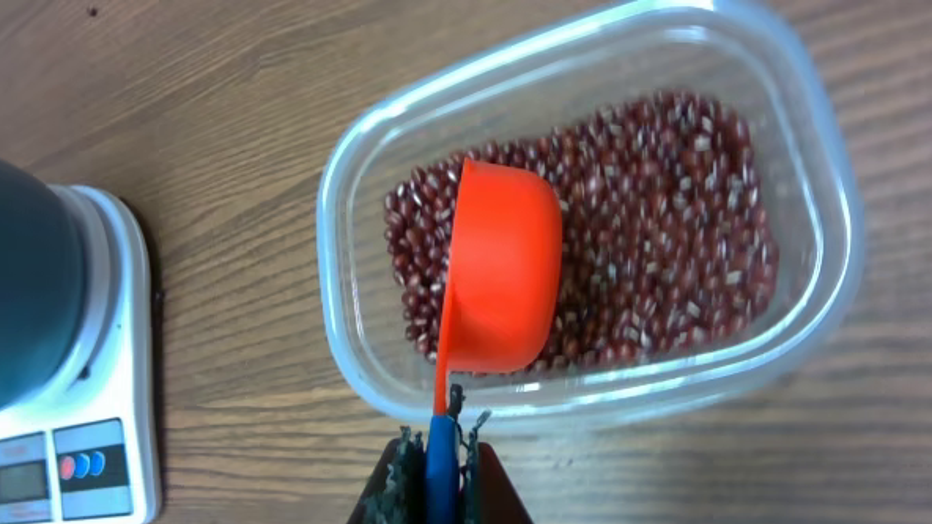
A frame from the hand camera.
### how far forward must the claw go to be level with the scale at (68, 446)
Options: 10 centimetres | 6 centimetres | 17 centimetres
17 centimetres

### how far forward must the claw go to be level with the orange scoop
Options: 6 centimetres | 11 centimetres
6 centimetres

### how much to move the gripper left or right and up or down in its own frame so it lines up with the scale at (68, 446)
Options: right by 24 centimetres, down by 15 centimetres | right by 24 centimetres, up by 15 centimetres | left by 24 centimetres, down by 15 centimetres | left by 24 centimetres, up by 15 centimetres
left by 24 centimetres, down by 15 centimetres

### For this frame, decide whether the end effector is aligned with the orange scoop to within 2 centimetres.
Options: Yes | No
No

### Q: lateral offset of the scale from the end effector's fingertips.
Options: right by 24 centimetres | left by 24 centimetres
left by 24 centimetres

